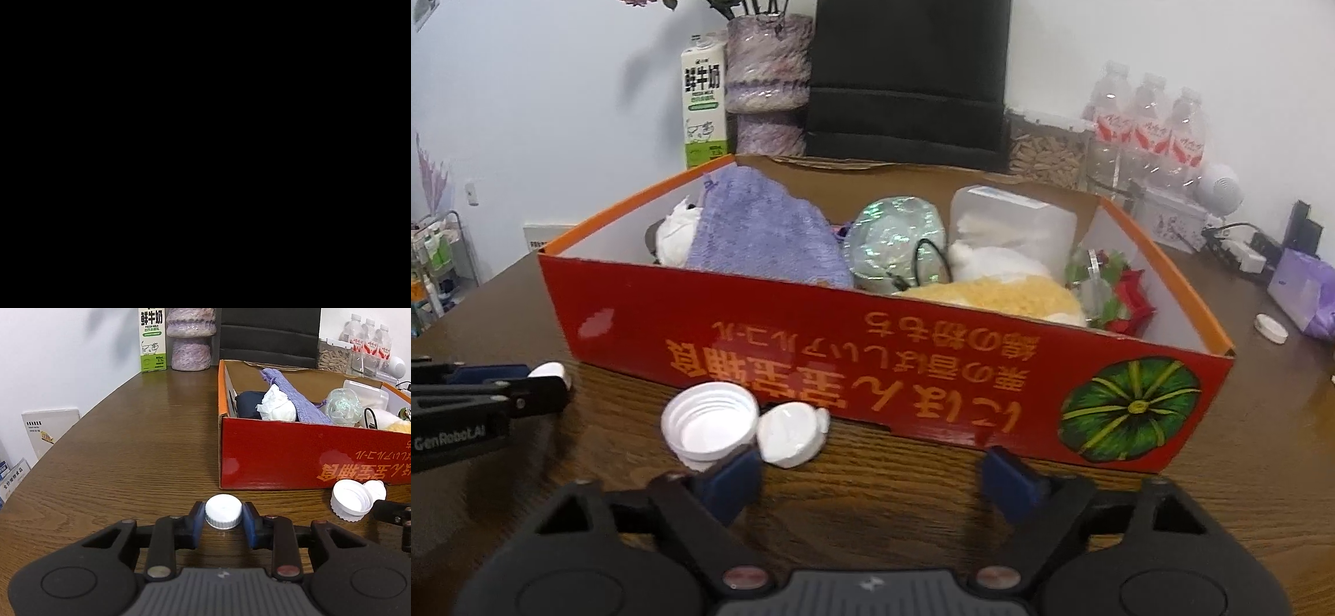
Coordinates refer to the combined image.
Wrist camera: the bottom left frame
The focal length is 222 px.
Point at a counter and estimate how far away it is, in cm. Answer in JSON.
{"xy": [123, 447], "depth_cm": 25.3}
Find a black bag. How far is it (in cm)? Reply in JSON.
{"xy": [271, 308], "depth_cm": 46.2}
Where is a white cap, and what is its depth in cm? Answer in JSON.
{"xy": [223, 510], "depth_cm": 15.5}
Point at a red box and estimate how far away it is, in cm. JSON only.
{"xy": [285, 456], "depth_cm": 17.2}
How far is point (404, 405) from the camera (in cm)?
29.2
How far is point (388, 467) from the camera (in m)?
0.18
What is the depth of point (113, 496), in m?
0.19
